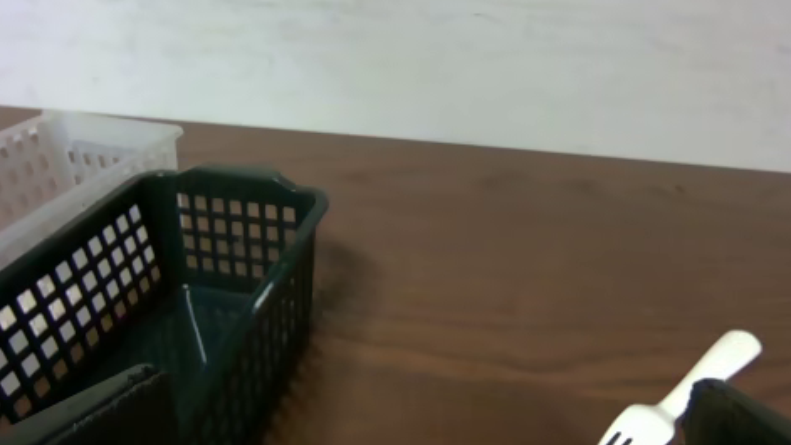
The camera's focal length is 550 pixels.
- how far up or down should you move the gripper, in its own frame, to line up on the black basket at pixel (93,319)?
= Down 10.8cm
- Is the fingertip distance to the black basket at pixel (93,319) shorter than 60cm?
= Yes
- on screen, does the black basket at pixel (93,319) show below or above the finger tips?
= Above
